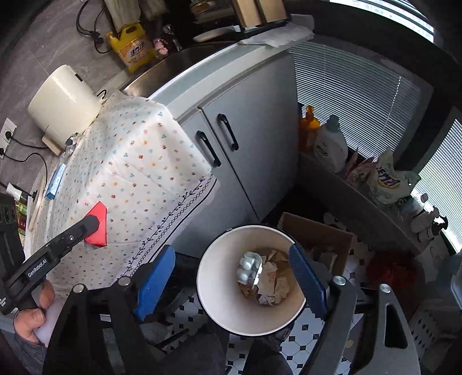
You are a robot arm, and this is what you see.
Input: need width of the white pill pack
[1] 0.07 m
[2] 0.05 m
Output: 1
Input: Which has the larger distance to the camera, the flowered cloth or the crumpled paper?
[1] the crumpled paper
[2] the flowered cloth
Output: 1
